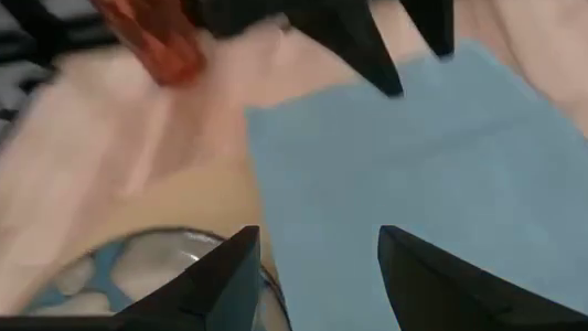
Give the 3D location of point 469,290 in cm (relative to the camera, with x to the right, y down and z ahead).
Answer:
(3.2, 2.3, 6.5)

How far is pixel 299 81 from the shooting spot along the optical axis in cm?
36.3

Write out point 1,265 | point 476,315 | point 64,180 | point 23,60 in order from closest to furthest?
point 476,315
point 1,265
point 64,180
point 23,60

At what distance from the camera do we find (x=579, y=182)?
24.4 cm

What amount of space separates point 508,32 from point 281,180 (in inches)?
10.29

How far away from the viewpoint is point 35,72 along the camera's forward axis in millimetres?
466

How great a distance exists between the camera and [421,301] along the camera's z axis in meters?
0.079

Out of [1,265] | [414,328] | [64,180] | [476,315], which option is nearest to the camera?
[476,315]

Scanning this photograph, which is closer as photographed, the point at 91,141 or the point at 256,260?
the point at 256,260

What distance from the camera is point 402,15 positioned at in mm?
394

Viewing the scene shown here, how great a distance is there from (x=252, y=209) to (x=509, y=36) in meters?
0.289

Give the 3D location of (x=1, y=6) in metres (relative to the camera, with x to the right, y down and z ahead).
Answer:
(-0.364, -0.198, 0.438)

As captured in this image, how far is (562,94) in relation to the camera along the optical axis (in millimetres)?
292

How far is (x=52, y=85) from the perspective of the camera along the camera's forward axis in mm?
454

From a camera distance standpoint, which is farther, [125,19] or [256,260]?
[125,19]

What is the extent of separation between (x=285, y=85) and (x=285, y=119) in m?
0.048

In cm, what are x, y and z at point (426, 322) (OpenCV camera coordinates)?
(2.9, 3.5, 7.7)

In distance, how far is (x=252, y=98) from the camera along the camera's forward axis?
14.21 inches

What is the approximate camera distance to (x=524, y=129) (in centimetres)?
27.8

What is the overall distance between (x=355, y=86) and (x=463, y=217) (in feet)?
0.517

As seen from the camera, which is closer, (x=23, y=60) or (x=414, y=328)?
(x=414, y=328)

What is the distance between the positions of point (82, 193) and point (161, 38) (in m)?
0.170

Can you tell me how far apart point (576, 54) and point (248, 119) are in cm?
29.3
